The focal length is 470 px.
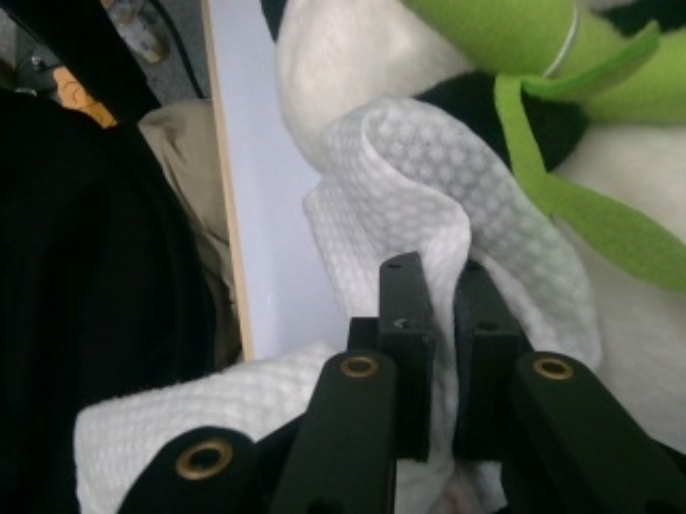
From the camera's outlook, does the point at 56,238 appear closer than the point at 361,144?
No

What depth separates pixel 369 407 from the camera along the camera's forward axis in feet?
0.20

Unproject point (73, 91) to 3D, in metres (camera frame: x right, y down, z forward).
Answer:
(-0.650, -0.404, 1.183)

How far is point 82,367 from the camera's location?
281mm

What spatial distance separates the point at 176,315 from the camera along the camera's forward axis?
0.31m

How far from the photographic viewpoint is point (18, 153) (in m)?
0.31

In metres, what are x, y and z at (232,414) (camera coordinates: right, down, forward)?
(-0.023, 0.033, 0.100)

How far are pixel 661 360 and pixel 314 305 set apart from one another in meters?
0.13

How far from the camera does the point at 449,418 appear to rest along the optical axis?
8.3cm

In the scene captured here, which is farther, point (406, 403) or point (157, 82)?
point (157, 82)

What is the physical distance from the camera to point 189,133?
1.163 feet

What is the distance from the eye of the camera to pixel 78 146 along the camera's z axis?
330 millimetres

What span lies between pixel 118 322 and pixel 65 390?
0.05 m

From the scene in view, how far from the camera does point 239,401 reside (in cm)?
10.2

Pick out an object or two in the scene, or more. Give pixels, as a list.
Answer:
- white wipe [410, 170]

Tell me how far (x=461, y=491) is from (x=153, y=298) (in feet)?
0.86

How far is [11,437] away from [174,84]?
1.06 meters
